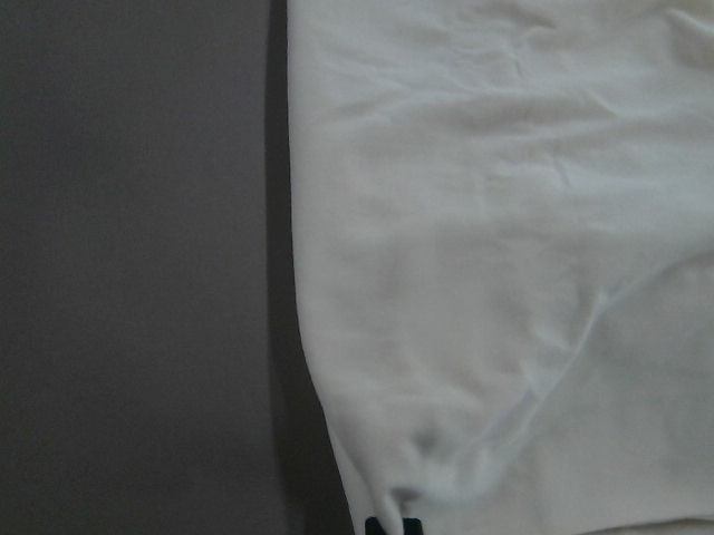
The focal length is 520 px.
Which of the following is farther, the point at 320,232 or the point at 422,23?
the point at 422,23

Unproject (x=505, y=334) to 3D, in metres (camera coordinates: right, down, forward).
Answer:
(0.051, 0.022, 0.179)

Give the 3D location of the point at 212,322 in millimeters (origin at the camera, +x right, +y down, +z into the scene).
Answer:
(-47, 17, 169)

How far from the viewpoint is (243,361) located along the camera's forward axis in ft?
0.554

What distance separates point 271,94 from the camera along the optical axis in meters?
0.189

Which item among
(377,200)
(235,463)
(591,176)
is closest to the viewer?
(235,463)

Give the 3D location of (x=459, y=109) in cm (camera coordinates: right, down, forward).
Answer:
(3.9, -6.1, 19.7)

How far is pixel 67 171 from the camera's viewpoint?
17.0 cm

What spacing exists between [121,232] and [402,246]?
3.67 inches

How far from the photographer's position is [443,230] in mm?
184

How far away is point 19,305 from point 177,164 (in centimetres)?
6.6

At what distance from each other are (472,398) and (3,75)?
0.188 metres

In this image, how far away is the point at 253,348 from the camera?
170mm

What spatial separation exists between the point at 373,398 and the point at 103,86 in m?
0.139

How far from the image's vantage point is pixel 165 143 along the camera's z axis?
0.178 meters

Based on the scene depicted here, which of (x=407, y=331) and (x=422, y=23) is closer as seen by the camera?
(x=407, y=331)

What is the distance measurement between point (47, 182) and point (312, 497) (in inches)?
5.23

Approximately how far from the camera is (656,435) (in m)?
0.190

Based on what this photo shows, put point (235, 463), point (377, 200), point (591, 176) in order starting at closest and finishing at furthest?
point (235, 463)
point (377, 200)
point (591, 176)

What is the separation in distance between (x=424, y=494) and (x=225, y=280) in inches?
3.66

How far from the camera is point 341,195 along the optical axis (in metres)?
0.181

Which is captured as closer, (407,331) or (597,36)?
(407,331)

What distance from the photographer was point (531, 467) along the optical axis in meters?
0.175
